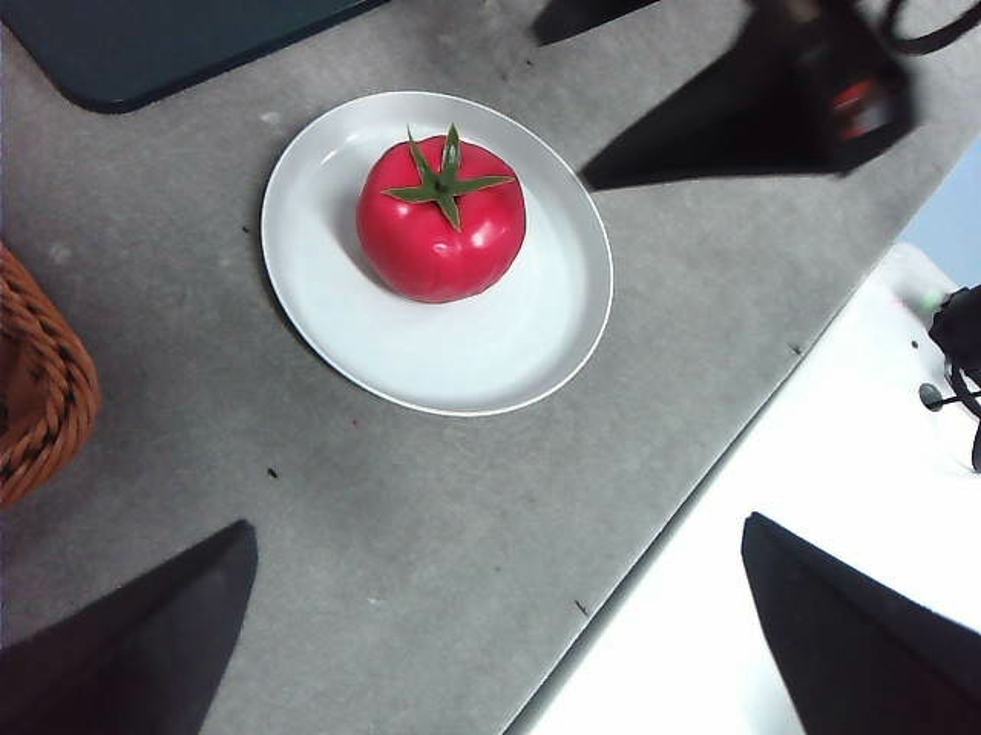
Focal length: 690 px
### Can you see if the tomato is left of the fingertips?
yep

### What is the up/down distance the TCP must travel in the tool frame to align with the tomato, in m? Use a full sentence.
In the wrist camera image, the vertical offset of the tomato from the gripper's pointing line is 0.025 m up.

